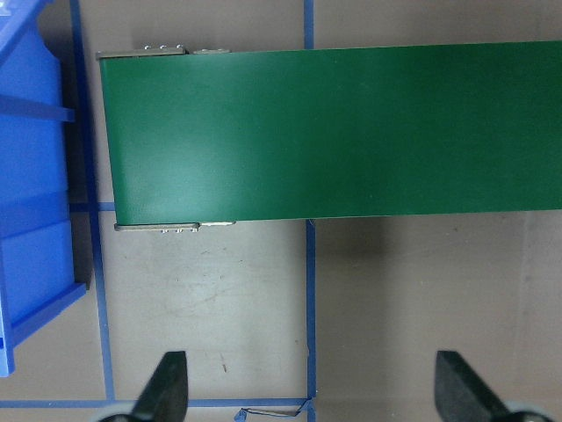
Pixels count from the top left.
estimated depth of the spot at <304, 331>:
0.460 m.
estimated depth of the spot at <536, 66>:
0.348 m.
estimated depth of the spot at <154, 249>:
0.445 m.
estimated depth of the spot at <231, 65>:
0.350 m.
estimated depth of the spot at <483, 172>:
0.362 m.
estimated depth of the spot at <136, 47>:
0.412 m.
